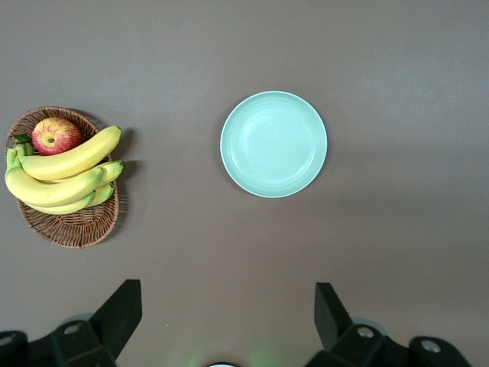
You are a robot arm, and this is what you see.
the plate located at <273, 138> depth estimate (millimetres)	572
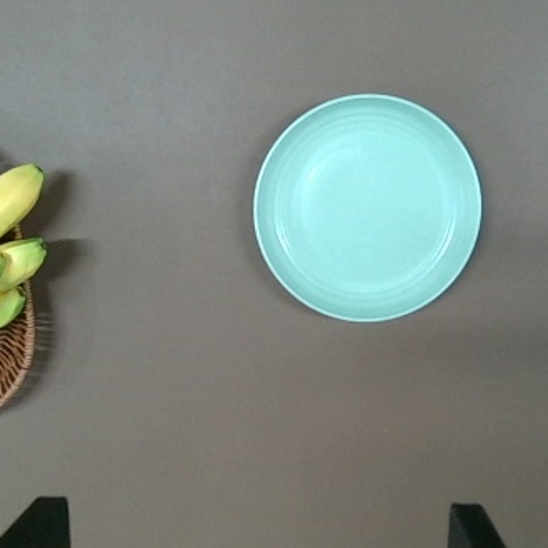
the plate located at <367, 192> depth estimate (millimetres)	585
